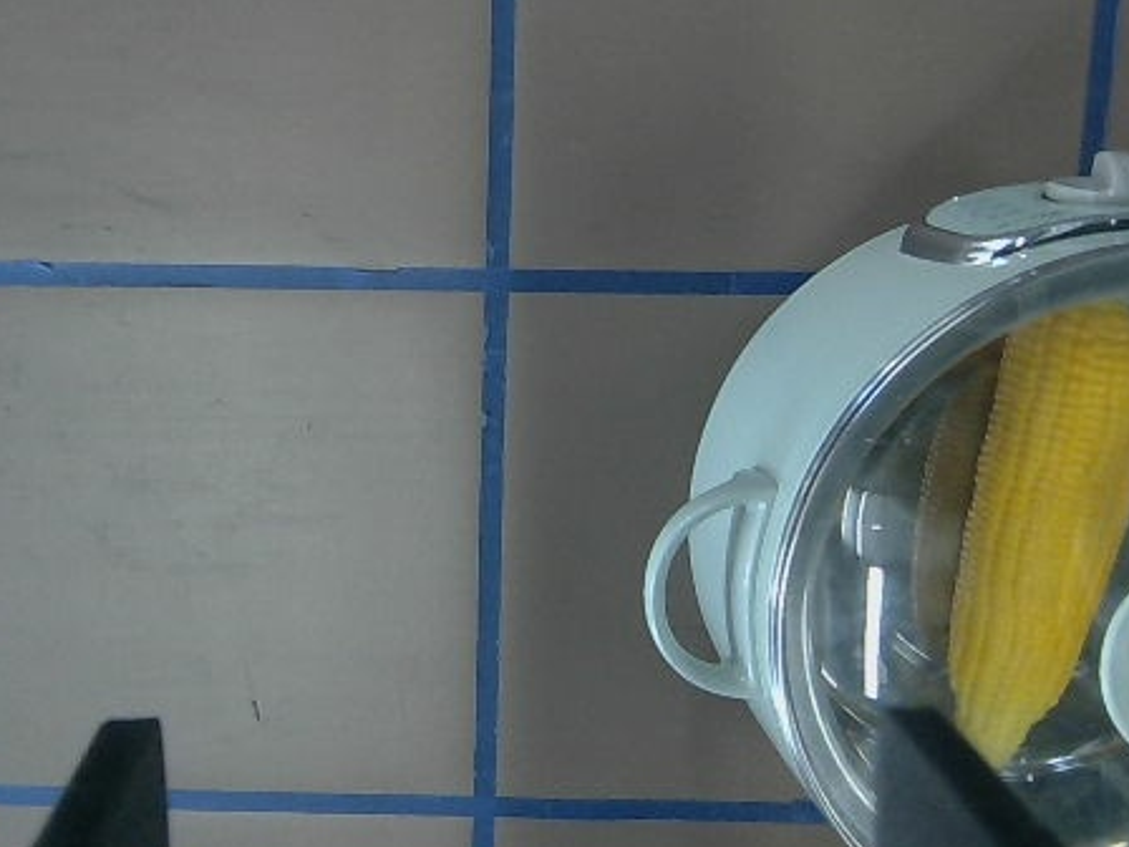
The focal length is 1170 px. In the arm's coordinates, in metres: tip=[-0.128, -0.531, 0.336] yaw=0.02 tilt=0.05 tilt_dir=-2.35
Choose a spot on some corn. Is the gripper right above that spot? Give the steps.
Corn: at (1082, 374)
Going straight down, the gripper lands at: (478, 346)
Offset right in the image ≈ 0.201 m
Offset up in the image ≈ 0.005 m (measured parallel to the ground, though from here the point appears below the landing spot)
Image right, in the arm's axes = (cos(yaw), sin(yaw)) = (cos(0.02), sin(0.02)) = (1.000, 0.020)
Image up, in the arm's axes = (-sin(yaw), cos(yaw)) = (-0.020, 1.000)
Move = offset right * image right + offset up * image up = 0.201 * (1.000, 0.020) + 0.005 * (-0.020, 1.000) = (0.201, 0.009) m
New position = tip + move = (-0.128, -0.531) + (0.201, 0.009) = (0.073, -0.522) m
Distance to move = sqrt(0.201^2 + 0.009^2) = 0.201 m
Lined up (within 0.02 m)? 0.201 >= 0.02, so no
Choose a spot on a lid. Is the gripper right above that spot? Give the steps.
Lid: at (999, 558)
Going straight down, the gripper lands at: (478, 346)
Offset right in the image ≈ 0.183 m
Offset up in the image ≈ -0.064 m
Image right, in the arm's axes = (cos(yaw), sin(yaw)) = (cos(0.02), sin(0.02)) = (1.000, 0.020)
Image up, in the arm's axes = (-sin(yaw), cos(yaw)) = (-0.020, 1.000)
Move = offset right * image right + offset up * image up = 0.183 * (1.000, 0.020) + (-0.064) * (-0.020, 1.000) = (0.184, -0.060) m
New position = tip + move = (-0.128, -0.531) + (0.184, -0.060) = (0.056, -0.591) m
Distance to move = sqrt(0.184^2 + (-0.060)^2) = 0.194 m
Lined up (within 0.02 m)? 0.194 >= 0.02, so no
